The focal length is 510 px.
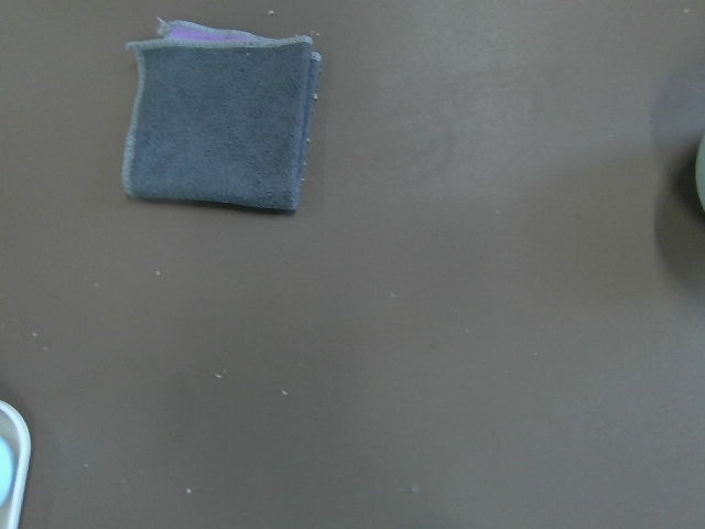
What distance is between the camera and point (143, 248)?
14.24 inches

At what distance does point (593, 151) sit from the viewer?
354 mm

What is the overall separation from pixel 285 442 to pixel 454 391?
0.385 ft

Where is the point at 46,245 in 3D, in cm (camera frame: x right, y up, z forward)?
(-22.1, 1.3, 36.6)

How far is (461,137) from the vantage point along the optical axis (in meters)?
0.361

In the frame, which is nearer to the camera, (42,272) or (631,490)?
(631,490)

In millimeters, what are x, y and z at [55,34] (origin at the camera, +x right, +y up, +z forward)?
(-228, 174, 387)

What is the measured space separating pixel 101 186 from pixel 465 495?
33.0cm

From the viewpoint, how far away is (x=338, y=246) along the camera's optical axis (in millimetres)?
355

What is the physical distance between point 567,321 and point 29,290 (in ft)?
1.232

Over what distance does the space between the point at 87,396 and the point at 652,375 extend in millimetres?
380

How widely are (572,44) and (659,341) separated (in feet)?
0.706

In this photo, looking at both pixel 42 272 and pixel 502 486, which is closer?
pixel 502 486

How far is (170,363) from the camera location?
13.80 inches

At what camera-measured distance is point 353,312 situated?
13.73 inches

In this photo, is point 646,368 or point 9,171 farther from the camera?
point 9,171

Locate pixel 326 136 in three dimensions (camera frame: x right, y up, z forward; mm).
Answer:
(-20, 91, 366)

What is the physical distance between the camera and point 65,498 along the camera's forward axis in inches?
13.48

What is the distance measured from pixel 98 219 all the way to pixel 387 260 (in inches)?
8.23

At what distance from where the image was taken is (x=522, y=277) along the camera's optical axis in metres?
0.346

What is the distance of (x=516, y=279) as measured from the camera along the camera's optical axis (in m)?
0.346
